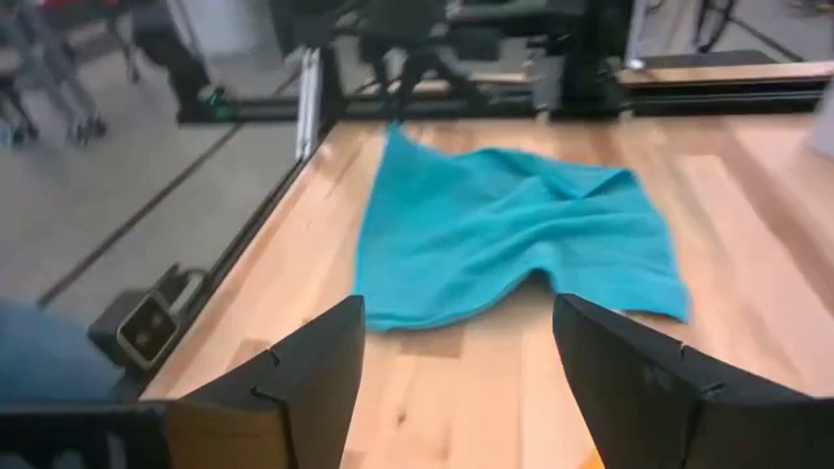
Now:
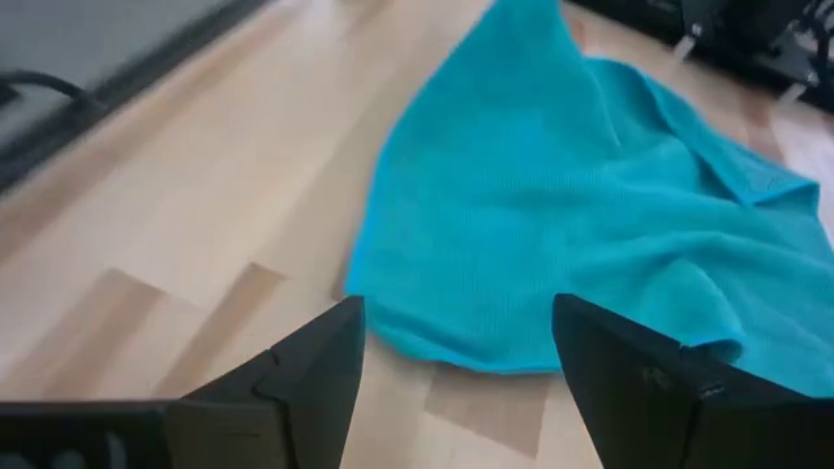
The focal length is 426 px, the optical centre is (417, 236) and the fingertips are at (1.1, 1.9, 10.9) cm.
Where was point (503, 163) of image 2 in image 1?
[426, 228]
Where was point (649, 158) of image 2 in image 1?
[513, 194]
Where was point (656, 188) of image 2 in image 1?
[514, 210]
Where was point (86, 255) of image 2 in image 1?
[232, 336]
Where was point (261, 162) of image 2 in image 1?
[298, 273]
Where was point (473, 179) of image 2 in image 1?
[411, 242]
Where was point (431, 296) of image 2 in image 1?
[396, 304]
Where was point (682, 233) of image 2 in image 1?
[529, 229]
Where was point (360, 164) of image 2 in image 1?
[349, 257]
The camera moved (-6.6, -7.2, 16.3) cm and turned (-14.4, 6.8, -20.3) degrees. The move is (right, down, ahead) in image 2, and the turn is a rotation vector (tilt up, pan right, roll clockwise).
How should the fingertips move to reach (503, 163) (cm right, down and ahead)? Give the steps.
In image 1: (426, 228)
Lens distortion: small
Without the rotation = (426, 228) rotated by (14.4, -6.8, 20.3) degrees = (397, 115)
Shift in x = 397 - 503 = -106 px
Pixels from centre = 397 - 417 = -20 px
Depth = (focal length * move right - pixels from centre * move ahead) / shift = (426 * (-6.6) - (-20) * 16.3) / (-106) = (-2811.6 - (-326)) / (-106) = -2485.6 / (-106) = 23.4 cm
Right of the camera = (x - centre x) * depth / focal length = (503 - 417) * 23.4 / 426 = 4.7 cm
Down from the camera = (y - centre y) * depth / focal length = (163 - 236) * 23.4 / 426 = -4.0 cm
Offset = (right, down, depth) - fingertips = (4.7, -4.0, 23.4) - (1.1, 1.9, 10.9) = (3.6, -5.9, 12.5) cm
If I closed now, would that point be between the fingertips? no
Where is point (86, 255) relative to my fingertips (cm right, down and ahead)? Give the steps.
In image 1: (232, 336)
Lens distortion: small
Without the rotation = (232, 336) rotated by (14.4, -6.8, 20.3) degrees = (165, 149)
Shift in y = 149 - 255 = -106 px
Pixels from centre = 149 - 236 = -87 px
Depth = (focal length * move down - pixels from centre * move ahead) / shift = (426 * (-7.2) - (-87) * 16.3) / (-106) = (-3067.2 - (-1418.1)) / (-106) = -1649.1 / (-106) = 15.6 cm
Right of the camera ≈ -12.3 cm
Down from the camera ≈ 0.7 cm
Offset = (right, down, depth) - fingertips = (-12.3, 0.7, 15.6) - (1.1, 1.9, 10.9) = (-13.4, -1.2, 4.7) cm
If I closed now, would that point be between the fingertips? no
